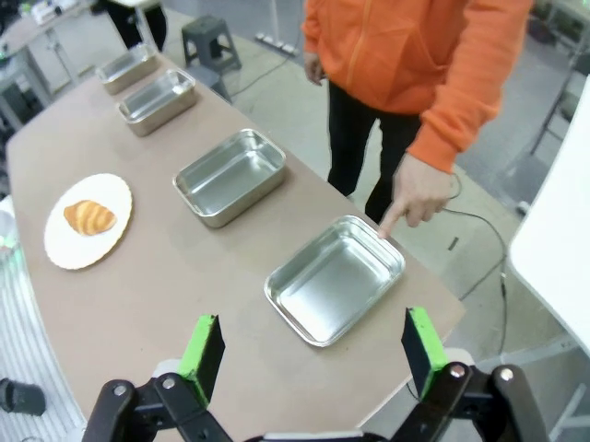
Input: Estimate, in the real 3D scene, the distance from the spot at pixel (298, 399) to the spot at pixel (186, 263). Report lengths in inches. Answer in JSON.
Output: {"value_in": 11.1}
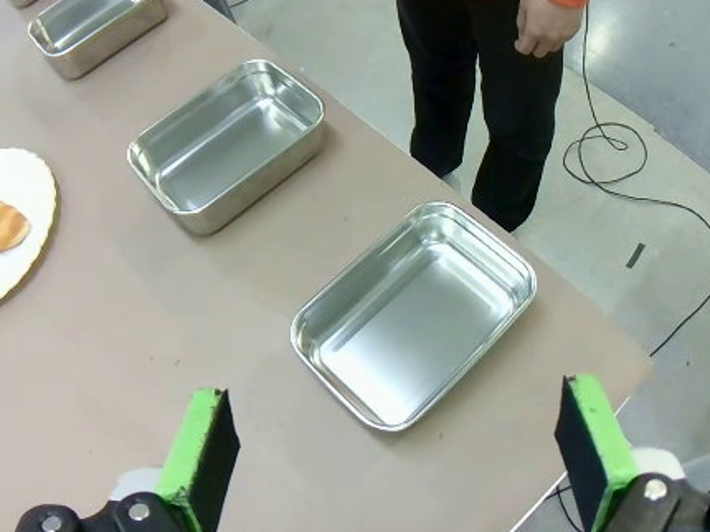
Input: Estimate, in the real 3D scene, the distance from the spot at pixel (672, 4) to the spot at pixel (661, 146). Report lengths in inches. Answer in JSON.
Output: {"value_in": 31.3}
